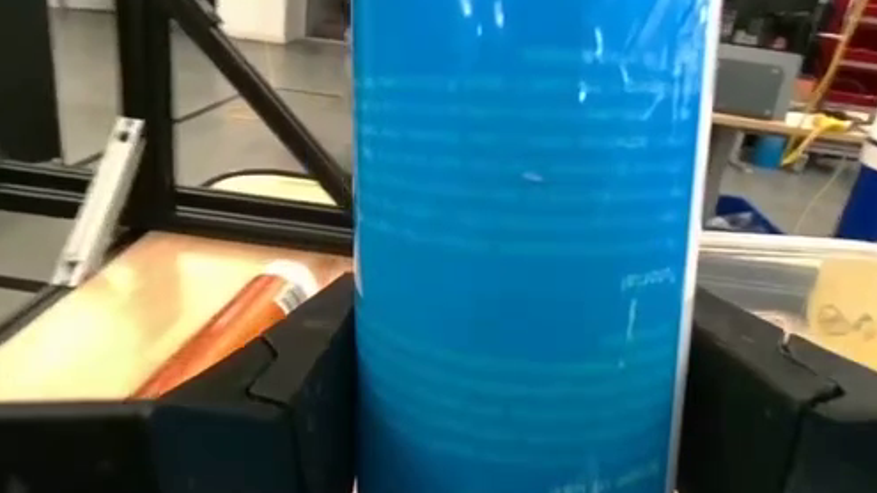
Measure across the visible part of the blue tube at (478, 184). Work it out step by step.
True size ≈ 4.2 cm
Endpoints: (357, 184), (700, 184)
Size in pixels = 700 - 357 = 343 px
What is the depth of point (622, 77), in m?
0.062
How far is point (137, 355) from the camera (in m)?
0.371
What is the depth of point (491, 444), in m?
0.067
